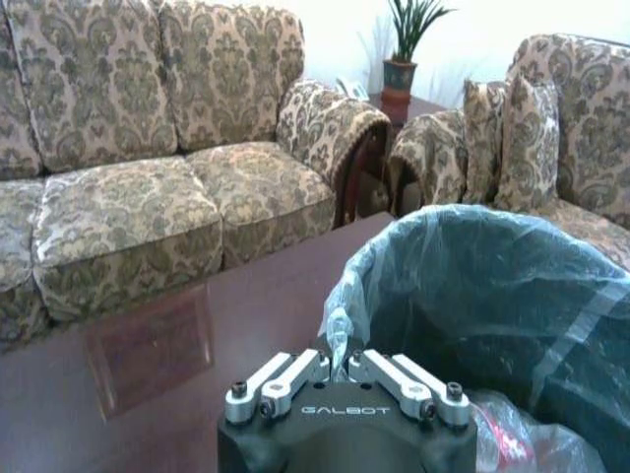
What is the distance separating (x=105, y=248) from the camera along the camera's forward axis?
100.6 cm

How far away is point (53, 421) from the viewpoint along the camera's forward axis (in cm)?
55.4

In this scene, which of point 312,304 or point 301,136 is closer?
point 312,304

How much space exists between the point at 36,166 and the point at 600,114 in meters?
2.42

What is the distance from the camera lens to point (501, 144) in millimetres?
1374

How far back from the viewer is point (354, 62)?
2484 millimetres

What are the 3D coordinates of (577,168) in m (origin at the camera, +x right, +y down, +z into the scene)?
(1.191, -0.240, 1.469)

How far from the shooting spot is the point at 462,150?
4.620ft

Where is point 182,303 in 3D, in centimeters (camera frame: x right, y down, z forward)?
(-33.5, 12.0, 78.3)

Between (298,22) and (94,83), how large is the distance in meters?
1.03

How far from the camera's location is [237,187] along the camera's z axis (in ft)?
4.47

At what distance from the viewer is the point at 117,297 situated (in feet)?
3.48

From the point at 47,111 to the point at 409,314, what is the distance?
164.2 cm

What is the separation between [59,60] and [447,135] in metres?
1.64

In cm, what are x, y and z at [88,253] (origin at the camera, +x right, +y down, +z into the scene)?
(-71.6, 3.7, 98.5)

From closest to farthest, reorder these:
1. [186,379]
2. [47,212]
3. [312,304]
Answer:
[186,379] → [312,304] → [47,212]

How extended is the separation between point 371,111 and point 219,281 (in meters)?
0.97

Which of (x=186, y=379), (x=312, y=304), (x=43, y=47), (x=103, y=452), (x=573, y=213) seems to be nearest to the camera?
(x=103, y=452)

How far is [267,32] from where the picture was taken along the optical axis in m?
1.71

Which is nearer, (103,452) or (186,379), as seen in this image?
(103,452)

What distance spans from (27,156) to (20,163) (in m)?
0.03

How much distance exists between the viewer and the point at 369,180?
1654 mm

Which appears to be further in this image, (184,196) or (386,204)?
(386,204)
